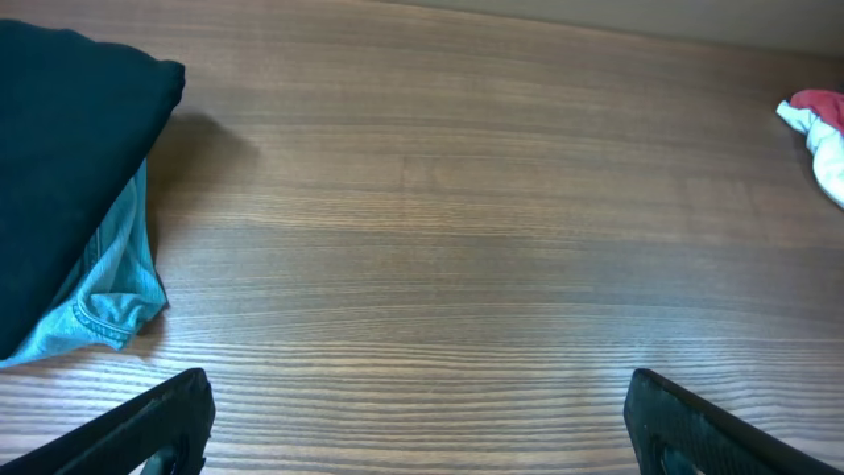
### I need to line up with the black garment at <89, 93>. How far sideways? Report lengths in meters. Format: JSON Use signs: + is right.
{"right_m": -0.283}

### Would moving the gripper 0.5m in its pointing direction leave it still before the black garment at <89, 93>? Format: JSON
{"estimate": false}

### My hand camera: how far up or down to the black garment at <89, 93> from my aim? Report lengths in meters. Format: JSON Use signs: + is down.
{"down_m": -0.025}

